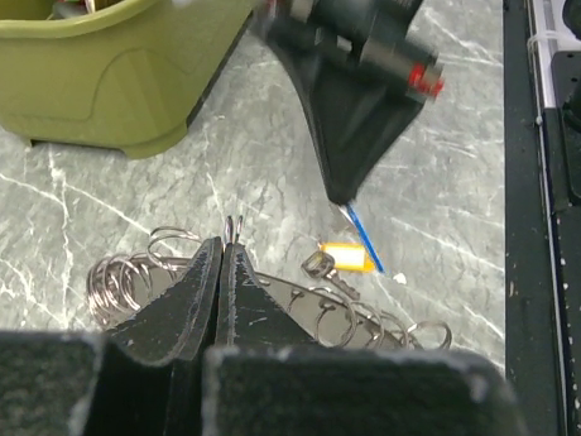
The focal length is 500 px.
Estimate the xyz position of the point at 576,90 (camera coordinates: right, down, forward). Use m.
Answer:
(0.245, -0.110, 0.440)

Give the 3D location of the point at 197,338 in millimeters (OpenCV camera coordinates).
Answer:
(-15, 19, 79)

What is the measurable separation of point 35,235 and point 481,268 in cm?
39.1

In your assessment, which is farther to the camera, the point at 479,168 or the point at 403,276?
the point at 479,168

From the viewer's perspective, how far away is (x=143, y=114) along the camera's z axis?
0.451 metres

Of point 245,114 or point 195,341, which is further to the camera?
point 245,114

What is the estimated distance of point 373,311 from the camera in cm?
36.3

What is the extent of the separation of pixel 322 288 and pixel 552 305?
0.160 meters

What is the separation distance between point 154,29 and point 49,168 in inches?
8.30

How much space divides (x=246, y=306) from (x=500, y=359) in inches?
11.56

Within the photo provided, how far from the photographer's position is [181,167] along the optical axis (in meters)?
0.487

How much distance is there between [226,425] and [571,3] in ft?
1.465

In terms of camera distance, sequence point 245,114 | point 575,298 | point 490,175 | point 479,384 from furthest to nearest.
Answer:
point 245,114 → point 490,175 → point 575,298 → point 479,384

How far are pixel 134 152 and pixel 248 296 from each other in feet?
1.402

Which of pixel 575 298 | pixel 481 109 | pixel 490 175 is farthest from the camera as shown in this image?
pixel 481 109

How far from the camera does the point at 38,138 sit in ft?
1.691

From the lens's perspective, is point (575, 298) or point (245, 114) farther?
point (245, 114)

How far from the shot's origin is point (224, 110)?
0.536 metres

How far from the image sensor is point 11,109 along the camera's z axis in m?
0.471

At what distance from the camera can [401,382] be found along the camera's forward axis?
3.3 cm

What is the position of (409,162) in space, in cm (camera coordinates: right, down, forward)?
(10.7, -5.1, 45.8)

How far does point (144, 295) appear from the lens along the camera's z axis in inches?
15.75

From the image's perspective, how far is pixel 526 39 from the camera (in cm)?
56.2
